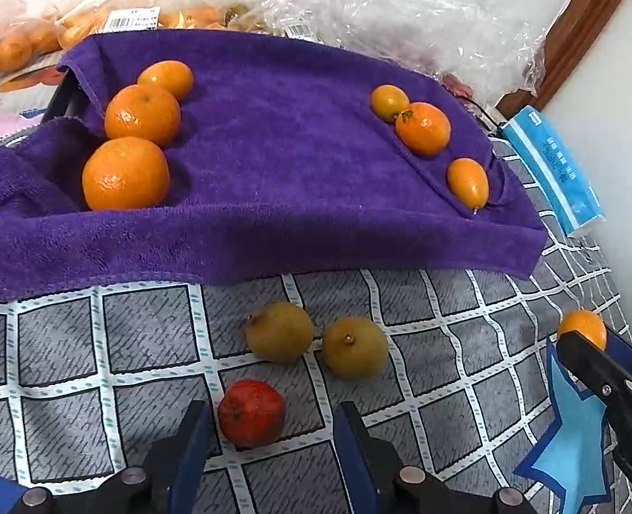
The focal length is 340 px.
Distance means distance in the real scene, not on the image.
<question>Please determine how far apart point column 72, row 222 and point column 400, row 181 are. Round it.</question>
<answer>20 cm</answer>
<question>Please determine how far apart point column 244, row 378 and point column 226, row 294 are. Round it.</question>
<answer>4 cm</answer>
<question>Please determine how far apart point column 358, row 77 and point column 317, row 161 are. Round it.</question>
<answer>14 cm</answer>
